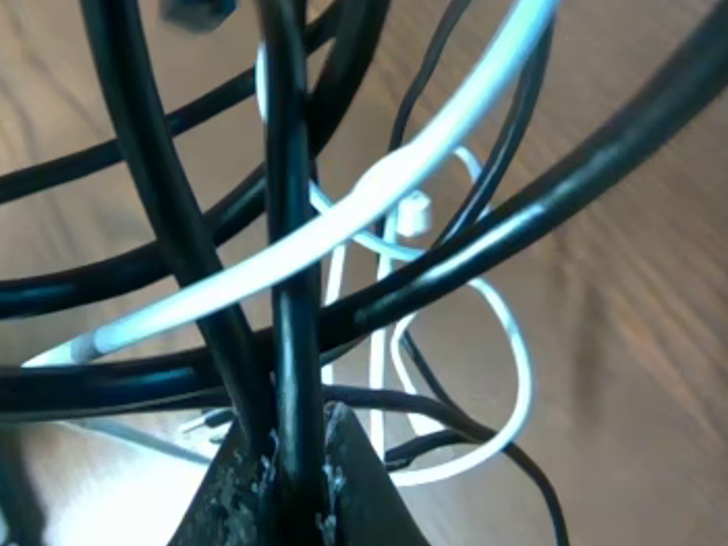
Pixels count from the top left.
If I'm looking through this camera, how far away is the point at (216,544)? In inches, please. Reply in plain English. The point at (216,544) has a depth from the camera of 2.4 inches.
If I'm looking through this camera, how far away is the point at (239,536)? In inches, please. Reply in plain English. The point at (239,536) has a depth from the camera of 2.6 inches.
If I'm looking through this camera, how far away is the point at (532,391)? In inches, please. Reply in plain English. The point at (532,391) has a depth from the camera of 16.5 inches.
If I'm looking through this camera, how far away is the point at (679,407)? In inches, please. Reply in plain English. The point at (679,407) has a depth from the camera of 16.1 inches.
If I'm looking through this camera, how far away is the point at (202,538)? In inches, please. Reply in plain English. The point at (202,538) has a depth from the camera of 2.5 inches.
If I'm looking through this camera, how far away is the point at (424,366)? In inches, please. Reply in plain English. The point at (424,366) has a depth from the camera of 17.2 inches.
